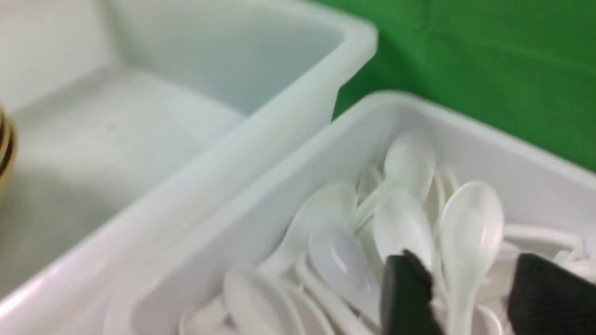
estimated 3D distance, the spoon at <470, 209> to pixel <408, 314>	27.1cm
more distant of pixel <54, 115> / the spoon at <470, 209>	pixel <54, 115>
depth of pixel <307, 97>	31.3cm
pixel <559, 160> distance from viewpoint	32.8cm
pixel <210, 19> z-depth	43.7cm
